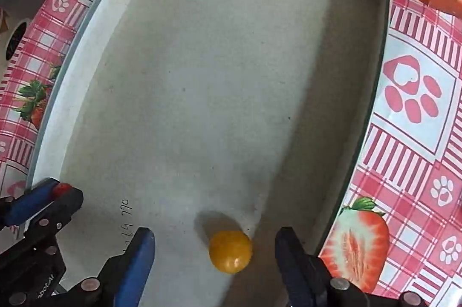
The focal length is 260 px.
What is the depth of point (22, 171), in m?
0.22
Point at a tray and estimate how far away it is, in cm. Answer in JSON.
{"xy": [219, 75], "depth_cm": 16.3}
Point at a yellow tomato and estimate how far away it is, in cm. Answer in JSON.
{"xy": [231, 248], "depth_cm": 14.0}
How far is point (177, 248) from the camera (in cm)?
16.5
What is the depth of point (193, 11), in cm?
17.3
